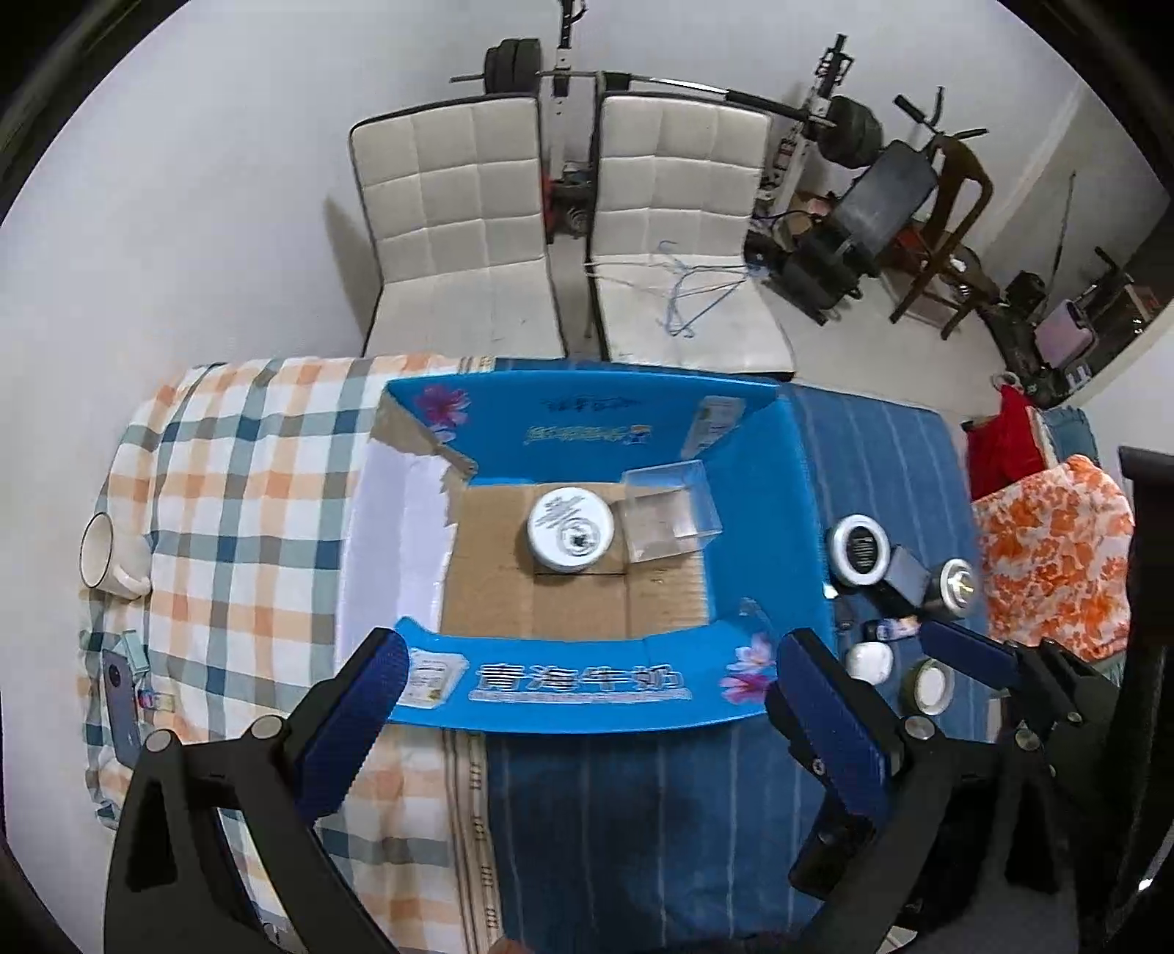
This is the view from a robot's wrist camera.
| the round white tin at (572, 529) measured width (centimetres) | 7 |
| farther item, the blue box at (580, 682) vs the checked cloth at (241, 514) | checked cloth |
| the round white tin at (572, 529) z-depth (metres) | 0.36 |
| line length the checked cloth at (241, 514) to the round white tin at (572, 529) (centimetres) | 36 |
